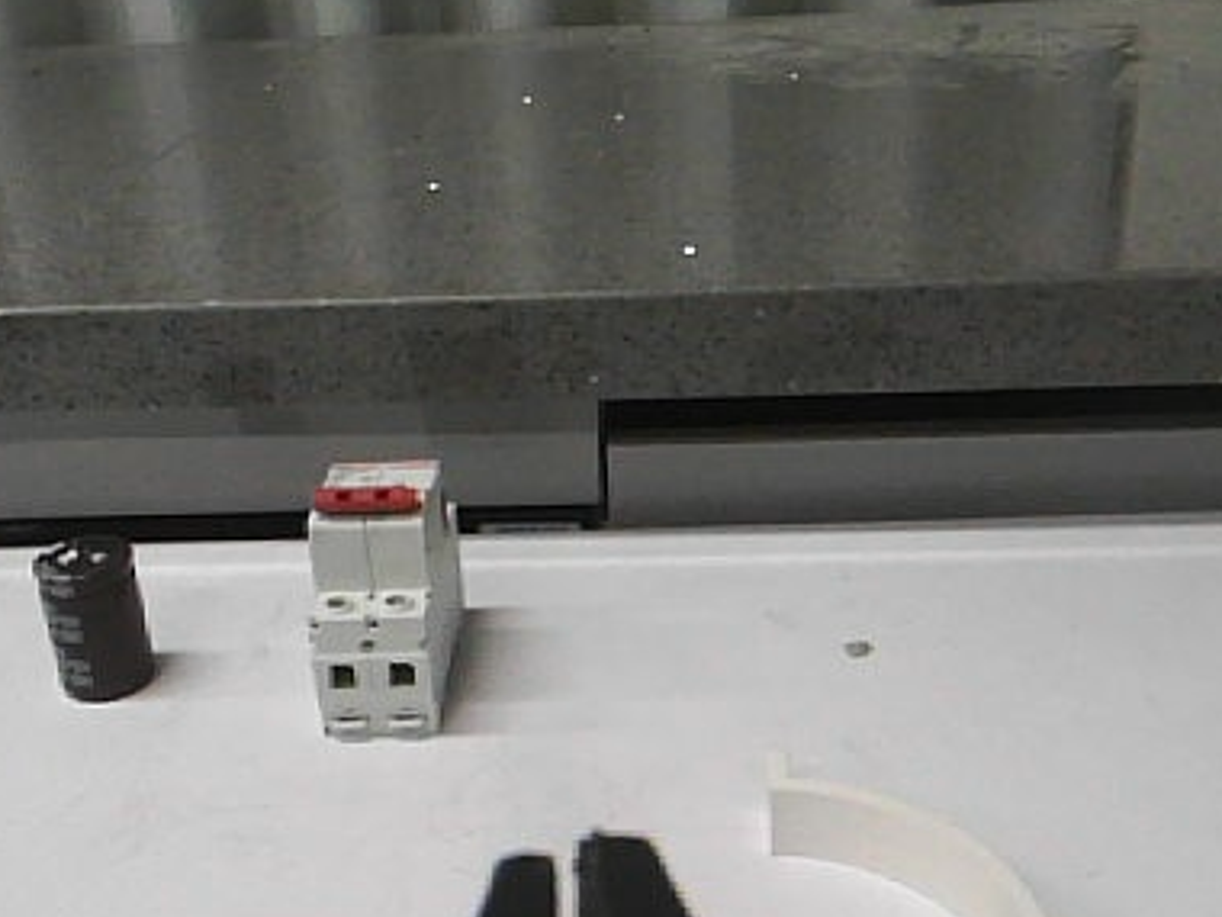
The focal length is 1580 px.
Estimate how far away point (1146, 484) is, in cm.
58.1
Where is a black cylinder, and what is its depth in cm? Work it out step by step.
Pixel: (82, 574)
Opposite edges: (77, 538), (114, 698)
Span in the image = √((114 - 77)² + (698 - 538)²) = 164 px
Real span ≈ 5.2 cm
Depth = focal length × real span / span in the image = 1580 × 5.2 / 164 = 50.1 cm
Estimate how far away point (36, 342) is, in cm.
55.8
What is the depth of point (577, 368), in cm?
55.4
